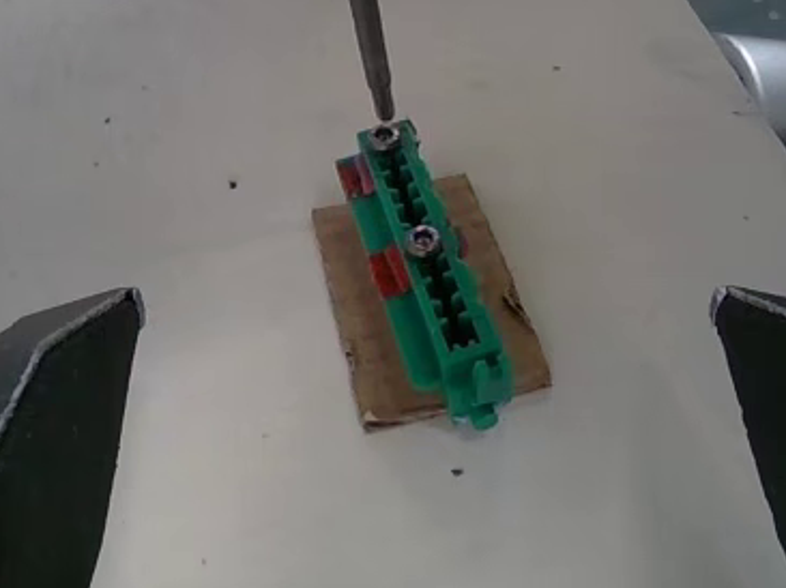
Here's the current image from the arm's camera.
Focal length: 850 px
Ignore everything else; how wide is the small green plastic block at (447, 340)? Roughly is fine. approx. 13 mm
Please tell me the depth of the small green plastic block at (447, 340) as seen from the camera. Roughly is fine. approx. 116 mm
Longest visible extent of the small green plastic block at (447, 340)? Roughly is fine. approx. 49 mm
